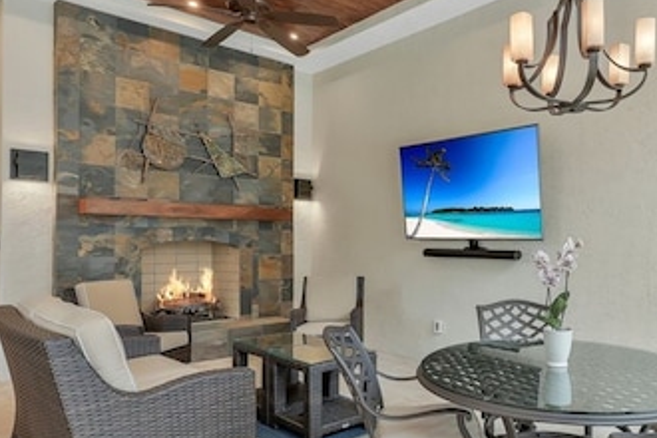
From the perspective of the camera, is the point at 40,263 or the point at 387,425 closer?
the point at 387,425

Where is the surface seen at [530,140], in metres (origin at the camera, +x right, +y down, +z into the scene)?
(1.48, -0.58, 3.71)

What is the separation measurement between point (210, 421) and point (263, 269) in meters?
3.63

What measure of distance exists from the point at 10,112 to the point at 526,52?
4.37 meters

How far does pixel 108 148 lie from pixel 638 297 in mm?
4653

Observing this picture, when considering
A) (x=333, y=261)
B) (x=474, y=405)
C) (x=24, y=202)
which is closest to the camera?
(x=474, y=405)

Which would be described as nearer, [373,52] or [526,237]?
[526,237]

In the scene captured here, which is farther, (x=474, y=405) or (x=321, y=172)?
(x=321, y=172)

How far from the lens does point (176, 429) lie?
98.6 inches

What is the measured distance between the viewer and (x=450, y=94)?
15.2ft

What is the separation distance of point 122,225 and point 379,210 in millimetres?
2356

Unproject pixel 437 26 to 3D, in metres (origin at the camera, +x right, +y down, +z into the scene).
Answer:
(1.02, -1.73, 4.84)

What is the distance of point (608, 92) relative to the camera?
3.39 meters

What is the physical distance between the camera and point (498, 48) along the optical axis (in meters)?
4.21

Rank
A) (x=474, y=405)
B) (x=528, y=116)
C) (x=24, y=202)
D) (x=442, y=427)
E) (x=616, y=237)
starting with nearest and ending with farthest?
(x=474, y=405) → (x=442, y=427) → (x=616, y=237) → (x=528, y=116) → (x=24, y=202)

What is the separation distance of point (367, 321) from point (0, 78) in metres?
3.69

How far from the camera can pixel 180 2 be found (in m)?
5.24

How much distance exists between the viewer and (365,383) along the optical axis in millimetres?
2199

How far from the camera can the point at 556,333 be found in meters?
1.92

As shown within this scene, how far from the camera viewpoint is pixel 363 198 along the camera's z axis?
18.8 feet

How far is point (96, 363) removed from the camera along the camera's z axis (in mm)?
2382

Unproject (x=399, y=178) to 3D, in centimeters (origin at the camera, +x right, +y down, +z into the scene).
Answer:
(73, -39, 524)

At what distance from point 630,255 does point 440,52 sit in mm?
2517
